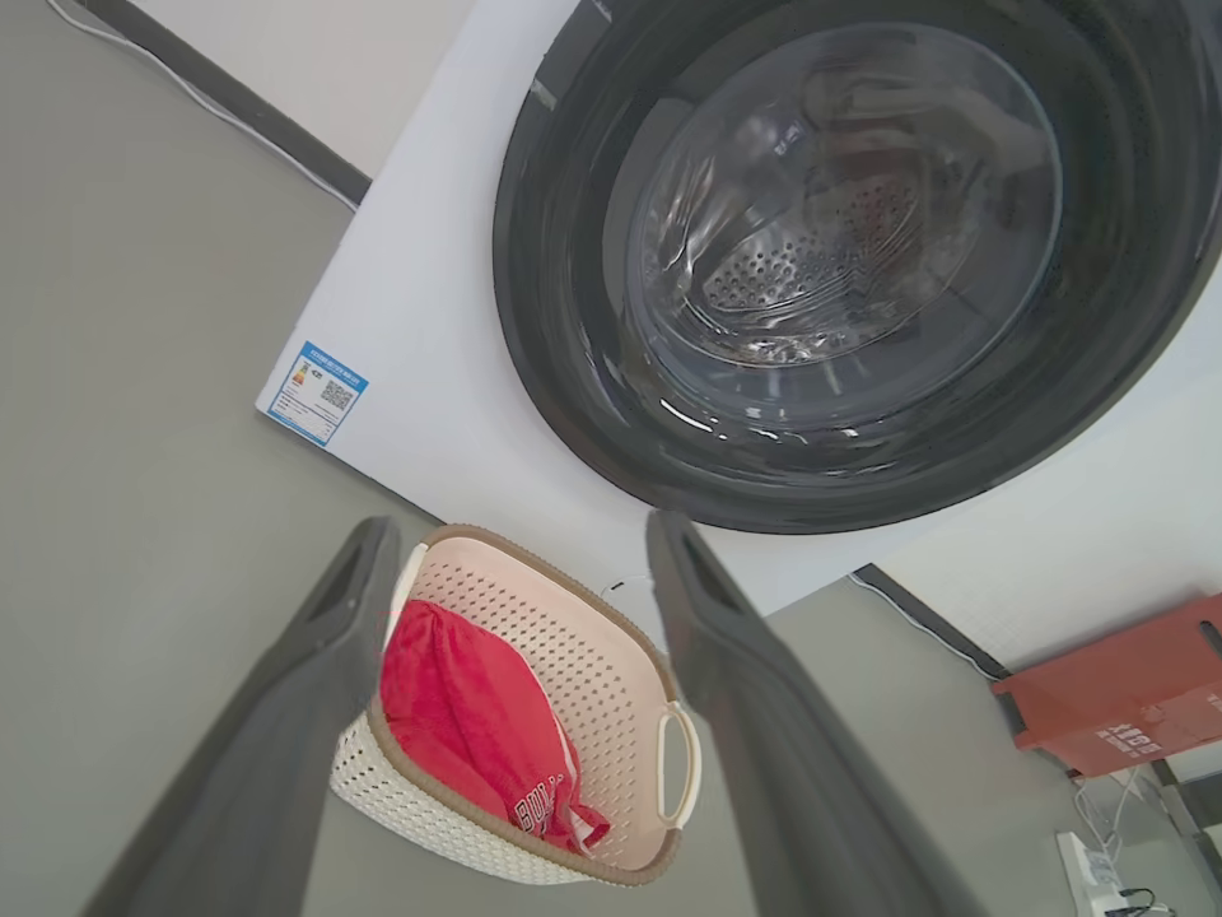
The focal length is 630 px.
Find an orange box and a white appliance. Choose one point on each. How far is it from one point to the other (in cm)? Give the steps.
Orange box: pixel (1180, 683), depth ≈ 144.8 cm
White appliance: pixel (395, 386), depth ≈ 61.3 cm
Difference in the image plane ≈ 181.0 cm
Depth difference = 144.8 − 61.3 = 83.5 cm
Straight-line distance = √(difference in the image plane² + depth difference²) = √(181.0² + 83.5²) = 199.3 cm
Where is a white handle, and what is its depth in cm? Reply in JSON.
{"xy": [677, 819], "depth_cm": 50.3}
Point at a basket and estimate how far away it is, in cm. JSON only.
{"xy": [592, 657], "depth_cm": 64.8}
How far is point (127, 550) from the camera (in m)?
0.530
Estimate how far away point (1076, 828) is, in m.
1.520
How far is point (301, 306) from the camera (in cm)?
86.0
